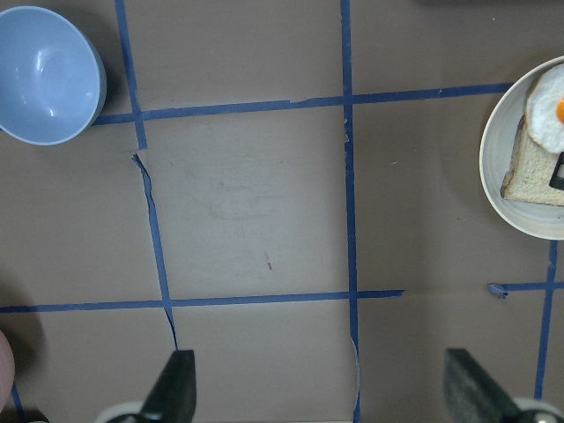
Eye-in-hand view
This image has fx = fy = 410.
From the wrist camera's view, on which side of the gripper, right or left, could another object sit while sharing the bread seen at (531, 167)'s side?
right
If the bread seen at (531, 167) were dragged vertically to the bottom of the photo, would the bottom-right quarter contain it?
yes
